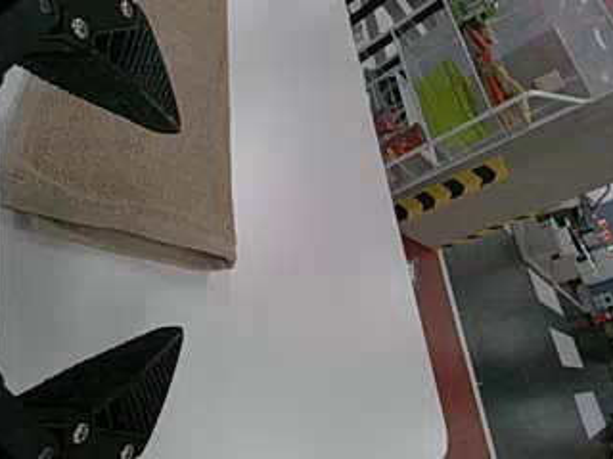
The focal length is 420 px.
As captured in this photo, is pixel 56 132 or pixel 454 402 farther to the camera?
pixel 454 402

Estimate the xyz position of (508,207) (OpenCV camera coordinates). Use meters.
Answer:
(1.343, -0.146, 2.647)

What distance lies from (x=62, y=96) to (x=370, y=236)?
0.42 metres

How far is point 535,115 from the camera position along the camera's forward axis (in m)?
2.00

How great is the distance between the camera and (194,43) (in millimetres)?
447

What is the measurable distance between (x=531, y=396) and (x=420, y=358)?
4152mm

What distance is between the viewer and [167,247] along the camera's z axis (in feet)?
1.10

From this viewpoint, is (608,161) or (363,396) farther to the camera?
(608,161)

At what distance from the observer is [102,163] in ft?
1.03

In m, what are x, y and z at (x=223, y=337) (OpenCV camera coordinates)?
(-0.067, 0.088, 0.346)

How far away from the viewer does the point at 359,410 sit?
44.2cm

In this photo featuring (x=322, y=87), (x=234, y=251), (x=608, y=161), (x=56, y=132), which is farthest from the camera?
(x=608, y=161)

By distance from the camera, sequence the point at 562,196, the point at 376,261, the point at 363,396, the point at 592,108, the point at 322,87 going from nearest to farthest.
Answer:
the point at 363,396, the point at 376,261, the point at 322,87, the point at 592,108, the point at 562,196

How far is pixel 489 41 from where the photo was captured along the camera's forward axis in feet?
6.01

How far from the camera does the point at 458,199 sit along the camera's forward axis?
252.9cm

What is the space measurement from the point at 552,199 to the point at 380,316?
2584 millimetres

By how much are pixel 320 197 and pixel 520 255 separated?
21.257 feet

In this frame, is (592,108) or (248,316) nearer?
(248,316)

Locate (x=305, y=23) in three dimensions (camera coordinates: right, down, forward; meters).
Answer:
(0.000, -0.362, 0.729)

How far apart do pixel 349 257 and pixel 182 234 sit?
0.26 meters

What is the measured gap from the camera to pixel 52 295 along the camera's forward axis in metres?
0.26

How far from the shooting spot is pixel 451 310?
10.371 ft

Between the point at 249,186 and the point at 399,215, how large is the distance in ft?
7.42
